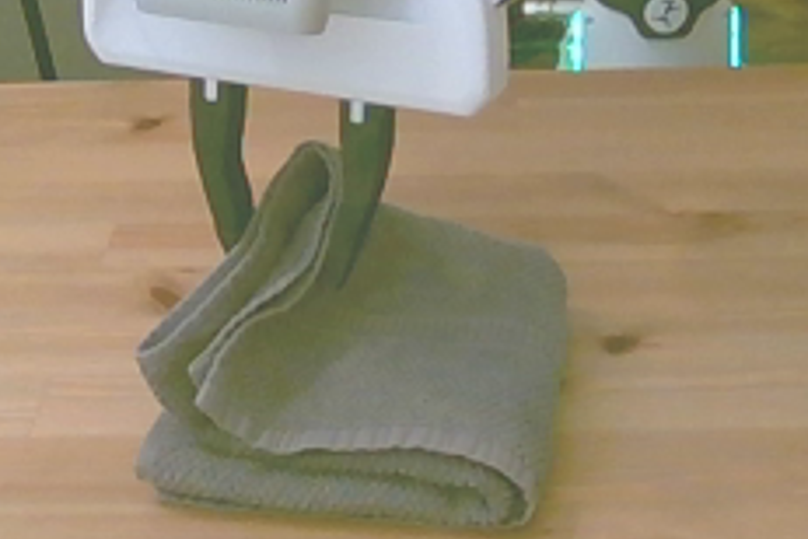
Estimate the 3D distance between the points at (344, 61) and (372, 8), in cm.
2.8
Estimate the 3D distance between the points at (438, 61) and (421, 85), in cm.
1.4
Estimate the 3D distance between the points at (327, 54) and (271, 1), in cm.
3.4
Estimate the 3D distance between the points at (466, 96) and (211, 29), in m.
0.12
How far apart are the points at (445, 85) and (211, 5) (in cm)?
11.5
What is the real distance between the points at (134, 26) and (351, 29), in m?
0.11
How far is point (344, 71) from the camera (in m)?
0.61
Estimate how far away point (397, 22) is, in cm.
59.4
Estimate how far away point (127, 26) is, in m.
0.64
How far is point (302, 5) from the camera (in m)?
0.61
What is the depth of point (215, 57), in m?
0.63
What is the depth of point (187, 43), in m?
0.63
